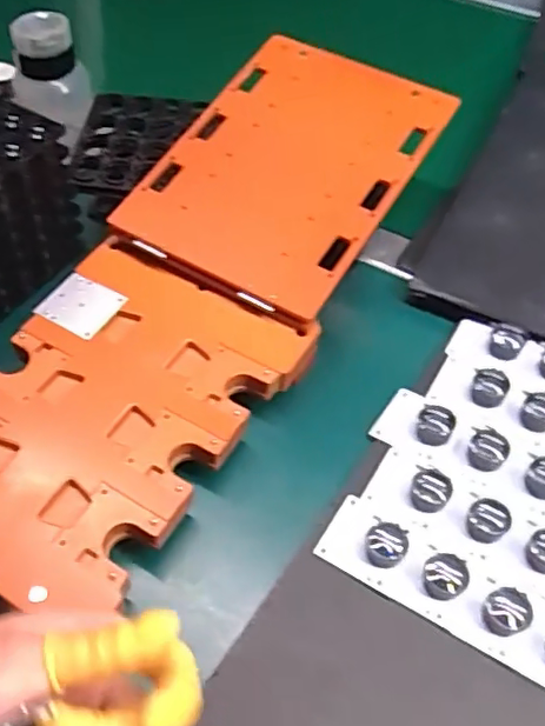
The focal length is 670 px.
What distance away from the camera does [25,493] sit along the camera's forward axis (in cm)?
35.5

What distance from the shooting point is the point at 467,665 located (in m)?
0.345

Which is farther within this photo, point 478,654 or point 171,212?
point 171,212

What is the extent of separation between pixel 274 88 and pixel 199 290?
7.53 inches

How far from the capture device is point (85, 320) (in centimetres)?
43.3

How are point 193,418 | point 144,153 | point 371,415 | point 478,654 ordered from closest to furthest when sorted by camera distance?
point 478,654, point 193,418, point 371,415, point 144,153

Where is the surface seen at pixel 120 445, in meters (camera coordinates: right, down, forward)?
(-0.088, 0.048, 0.378)

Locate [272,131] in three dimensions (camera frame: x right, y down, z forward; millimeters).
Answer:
(-2, -171, 513)

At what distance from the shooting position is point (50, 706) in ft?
0.693

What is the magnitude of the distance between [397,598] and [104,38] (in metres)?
0.913

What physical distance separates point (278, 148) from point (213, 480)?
0.816 feet

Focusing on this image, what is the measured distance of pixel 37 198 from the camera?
456mm

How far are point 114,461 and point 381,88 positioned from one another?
35.3 centimetres

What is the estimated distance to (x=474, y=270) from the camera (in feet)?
1.769

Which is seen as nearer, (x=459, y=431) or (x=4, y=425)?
(x=4, y=425)

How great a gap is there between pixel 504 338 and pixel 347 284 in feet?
0.376

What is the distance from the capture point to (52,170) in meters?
0.460

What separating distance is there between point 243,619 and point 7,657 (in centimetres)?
15.4

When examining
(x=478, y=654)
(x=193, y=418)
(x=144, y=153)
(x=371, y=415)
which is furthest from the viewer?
(x=144, y=153)

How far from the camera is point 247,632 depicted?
349 mm

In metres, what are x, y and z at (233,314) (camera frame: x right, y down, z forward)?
(-0.027, -0.031, 0.447)

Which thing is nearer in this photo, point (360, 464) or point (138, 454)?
point (138, 454)

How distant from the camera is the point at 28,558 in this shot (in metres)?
0.332
